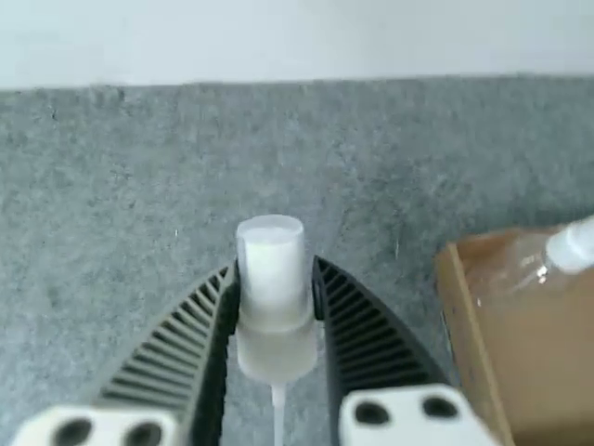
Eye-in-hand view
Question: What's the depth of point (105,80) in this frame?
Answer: 50.5 centimeters.

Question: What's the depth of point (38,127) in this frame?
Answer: 45.5 centimeters.

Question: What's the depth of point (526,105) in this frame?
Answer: 46.3 centimeters.

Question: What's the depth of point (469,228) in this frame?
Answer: 41.4 centimeters.

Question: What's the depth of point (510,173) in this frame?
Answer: 43.2 centimeters.

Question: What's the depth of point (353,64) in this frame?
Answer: 47.4 centimeters.

